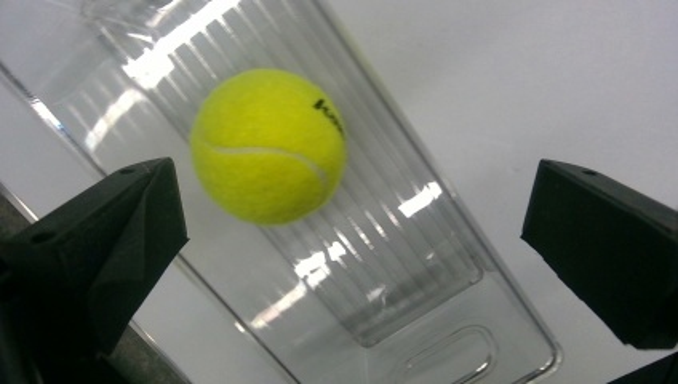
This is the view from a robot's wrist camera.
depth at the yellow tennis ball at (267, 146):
0.127 metres
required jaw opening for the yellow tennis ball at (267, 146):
0.061 metres
